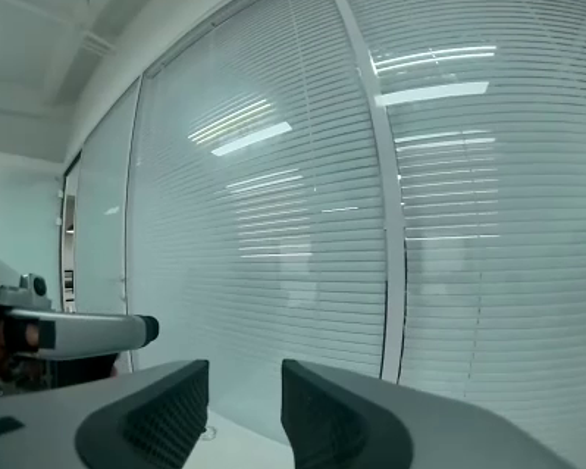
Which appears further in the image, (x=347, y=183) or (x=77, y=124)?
(x=77, y=124)

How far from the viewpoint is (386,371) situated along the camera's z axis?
1.313 feet

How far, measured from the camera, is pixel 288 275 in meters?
0.557

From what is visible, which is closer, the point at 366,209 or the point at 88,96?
the point at 366,209

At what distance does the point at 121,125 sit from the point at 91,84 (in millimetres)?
1665

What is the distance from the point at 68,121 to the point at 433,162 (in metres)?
3.749

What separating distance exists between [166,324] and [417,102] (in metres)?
1.045

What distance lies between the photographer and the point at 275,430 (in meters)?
0.506

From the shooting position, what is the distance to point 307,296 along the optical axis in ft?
1.746

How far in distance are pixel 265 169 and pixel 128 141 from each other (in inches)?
37.21

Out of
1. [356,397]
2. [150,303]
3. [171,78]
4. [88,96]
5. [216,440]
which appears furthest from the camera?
[88,96]

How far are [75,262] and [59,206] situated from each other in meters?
1.219

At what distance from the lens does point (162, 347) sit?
724 millimetres

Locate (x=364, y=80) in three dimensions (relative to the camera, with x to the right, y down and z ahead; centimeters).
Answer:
(18.0, -36.5, 48.0)

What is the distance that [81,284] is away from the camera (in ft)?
3.815

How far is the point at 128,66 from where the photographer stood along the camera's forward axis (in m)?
1.137

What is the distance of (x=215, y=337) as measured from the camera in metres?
0.624

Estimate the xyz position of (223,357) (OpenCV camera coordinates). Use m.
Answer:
(-0.206, 0.385, 0.604)

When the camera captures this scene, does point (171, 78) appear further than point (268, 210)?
Yes

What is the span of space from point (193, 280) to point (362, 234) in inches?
21.43

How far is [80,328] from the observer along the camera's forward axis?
85 mm

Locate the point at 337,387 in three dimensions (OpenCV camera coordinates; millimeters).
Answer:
(19, 59, 76)

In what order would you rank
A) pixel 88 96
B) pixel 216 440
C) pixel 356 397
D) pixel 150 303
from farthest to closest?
1. pixel 88 96
2. pixel 150 303
3. pixel 216 440
4. pixel 356 397
